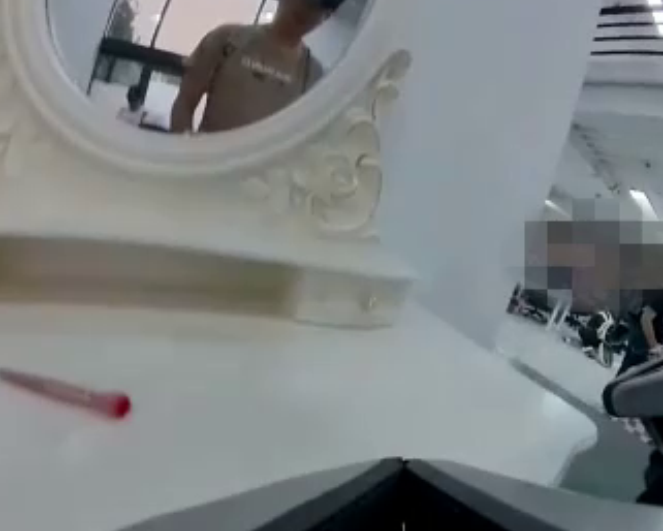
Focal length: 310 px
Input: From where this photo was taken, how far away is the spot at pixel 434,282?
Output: 68.7 centimeters.
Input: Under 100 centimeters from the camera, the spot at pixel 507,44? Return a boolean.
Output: True
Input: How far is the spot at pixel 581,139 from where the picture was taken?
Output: 284.3 centimeters.
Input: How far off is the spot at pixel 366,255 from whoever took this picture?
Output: 47.9 centimeters.
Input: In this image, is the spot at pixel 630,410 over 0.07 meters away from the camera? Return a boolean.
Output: True
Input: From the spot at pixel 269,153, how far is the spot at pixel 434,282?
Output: 45.0 centimeters.
